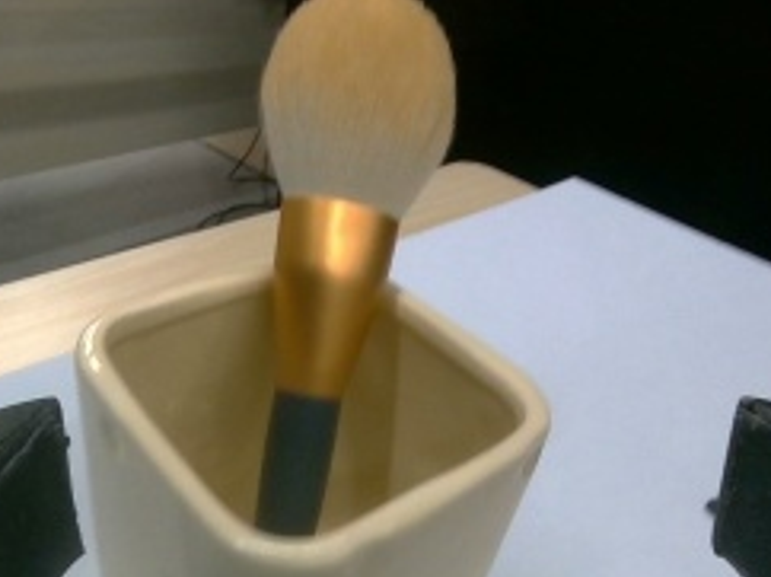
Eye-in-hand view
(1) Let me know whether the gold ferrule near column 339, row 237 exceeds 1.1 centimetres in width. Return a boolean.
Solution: true
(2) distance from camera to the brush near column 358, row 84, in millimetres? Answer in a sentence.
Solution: The z-distance from the camera to the brush near column 358, row 84 is 149 millimetres.
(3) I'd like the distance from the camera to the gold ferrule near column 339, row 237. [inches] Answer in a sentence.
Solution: The z-distance from the camera to the gold ferrule near column 339, row 237 is 6 inches.
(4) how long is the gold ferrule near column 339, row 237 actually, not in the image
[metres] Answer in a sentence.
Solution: The span of the gold ferrule near column 339, row 237 along its longest direction is 0.04 metres.
